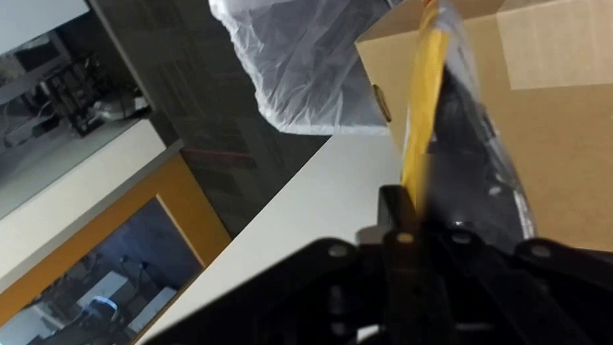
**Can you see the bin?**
yes

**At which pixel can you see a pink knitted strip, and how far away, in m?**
There isn't a pink knitted strip in this view.

